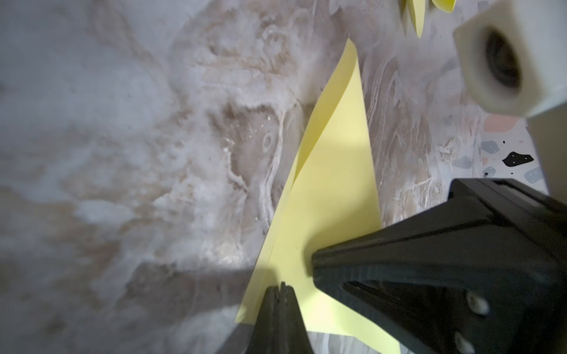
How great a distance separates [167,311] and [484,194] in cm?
14.5

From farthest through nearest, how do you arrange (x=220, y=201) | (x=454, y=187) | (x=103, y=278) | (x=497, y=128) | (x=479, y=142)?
(x=497, y=128), (x=479, y=142), (x=454, y=187), (x=220, y=201), (x=103, y=278)

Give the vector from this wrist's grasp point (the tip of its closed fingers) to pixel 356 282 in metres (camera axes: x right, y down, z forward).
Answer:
(0.038, -0.003, 0.005)

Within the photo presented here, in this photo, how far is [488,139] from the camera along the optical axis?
1.574ft

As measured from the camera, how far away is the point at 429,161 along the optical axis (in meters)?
0.234

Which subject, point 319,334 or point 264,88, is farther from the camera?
point 319,334

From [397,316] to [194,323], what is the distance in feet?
0.294

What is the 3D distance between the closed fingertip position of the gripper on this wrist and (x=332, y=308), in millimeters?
45

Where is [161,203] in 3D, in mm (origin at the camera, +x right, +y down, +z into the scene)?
(-41, 7, 68)

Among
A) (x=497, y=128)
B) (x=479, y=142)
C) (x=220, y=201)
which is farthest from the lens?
(x=497, y=128)

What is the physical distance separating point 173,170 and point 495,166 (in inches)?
27.53

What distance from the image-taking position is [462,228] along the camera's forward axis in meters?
0.083

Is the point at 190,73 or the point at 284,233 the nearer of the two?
the point at 190,73

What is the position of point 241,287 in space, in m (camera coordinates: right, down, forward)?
(-0.017, 0.044, 0.087)

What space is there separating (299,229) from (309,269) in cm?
2.2

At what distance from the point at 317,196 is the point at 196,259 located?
66mm

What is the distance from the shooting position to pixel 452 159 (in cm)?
29.6

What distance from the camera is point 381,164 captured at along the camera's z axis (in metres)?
0.162

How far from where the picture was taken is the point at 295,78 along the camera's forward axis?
0.103 m

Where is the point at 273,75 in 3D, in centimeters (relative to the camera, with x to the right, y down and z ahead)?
(-0.3, -4.8, 9.5)

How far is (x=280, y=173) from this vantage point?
99 millimetres

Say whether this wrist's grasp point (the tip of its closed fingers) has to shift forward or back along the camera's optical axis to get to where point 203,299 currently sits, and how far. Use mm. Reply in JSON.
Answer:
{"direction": "back", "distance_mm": 18}

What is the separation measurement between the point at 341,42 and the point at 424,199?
19.0 cm

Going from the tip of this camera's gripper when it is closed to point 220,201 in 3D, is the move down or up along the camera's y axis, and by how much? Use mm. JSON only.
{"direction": "up", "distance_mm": 43}

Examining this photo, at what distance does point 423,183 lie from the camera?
22.2 centimetres

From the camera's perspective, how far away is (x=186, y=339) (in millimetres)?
74

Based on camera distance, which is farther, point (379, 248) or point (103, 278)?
point (379, 248)
